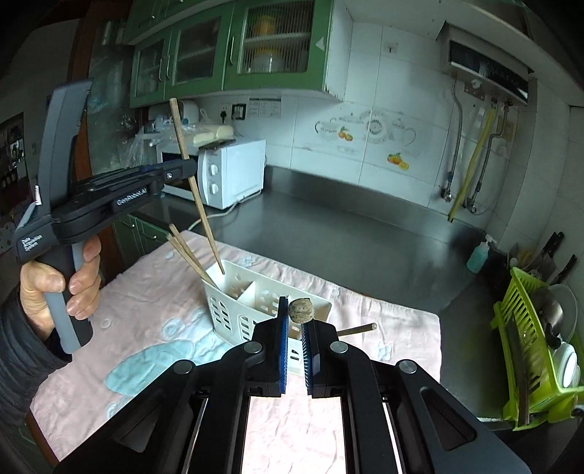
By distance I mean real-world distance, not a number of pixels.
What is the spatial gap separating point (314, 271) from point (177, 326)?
36.9cm

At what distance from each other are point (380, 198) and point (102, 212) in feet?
3.21

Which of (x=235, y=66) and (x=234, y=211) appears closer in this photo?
(x=235, y=66)

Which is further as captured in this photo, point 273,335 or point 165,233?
point 165,233

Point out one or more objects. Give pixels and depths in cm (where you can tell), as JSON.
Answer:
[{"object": "dark steel counter", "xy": [347, 233], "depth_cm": 80.8}, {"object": "green dish rack", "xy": [536, 350]}, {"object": "pink towel", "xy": [146, 320], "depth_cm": 38.6}, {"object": "chopstick seen end-on", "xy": [301, 310]}, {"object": "soap bottle", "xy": [478, 255], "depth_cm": 65.9}, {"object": "holder", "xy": [233, 306], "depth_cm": 30.4}]

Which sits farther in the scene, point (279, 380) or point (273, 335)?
point (273, 335)

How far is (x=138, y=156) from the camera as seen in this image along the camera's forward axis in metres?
0.94

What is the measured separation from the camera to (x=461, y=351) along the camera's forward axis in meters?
0.39

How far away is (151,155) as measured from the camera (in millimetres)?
982

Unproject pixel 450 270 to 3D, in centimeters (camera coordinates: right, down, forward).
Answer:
(59.7, 8.4, 68.4)

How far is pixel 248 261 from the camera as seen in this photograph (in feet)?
1.94

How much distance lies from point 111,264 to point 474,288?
197.8 cm

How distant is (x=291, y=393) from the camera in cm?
31.6

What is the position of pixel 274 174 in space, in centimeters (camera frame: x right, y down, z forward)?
(-8.2, -36.3, 106.6)

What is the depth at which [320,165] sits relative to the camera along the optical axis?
0.97 m

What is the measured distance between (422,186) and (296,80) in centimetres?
65.8

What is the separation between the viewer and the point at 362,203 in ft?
3.13

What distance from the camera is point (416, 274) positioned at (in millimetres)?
640
